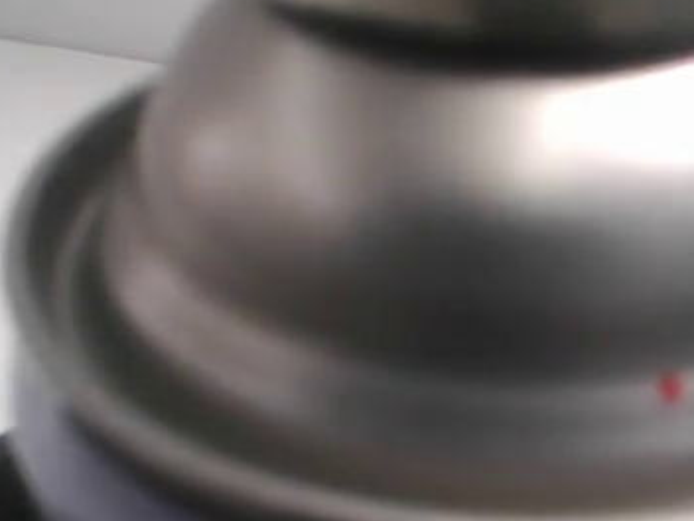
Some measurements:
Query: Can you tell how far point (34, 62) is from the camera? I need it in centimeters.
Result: In this image, the depth of point (34, 62) is roughly 40.7cm.
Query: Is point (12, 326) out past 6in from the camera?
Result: yes
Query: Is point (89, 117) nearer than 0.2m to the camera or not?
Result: no
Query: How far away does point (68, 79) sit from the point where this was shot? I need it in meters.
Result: Looking through the camera, point (68, 79) is about 0.391m away.
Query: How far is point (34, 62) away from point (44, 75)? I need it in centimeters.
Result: The distance separating point (34, 62) and point (44, 75) is roughly 1.5cm.
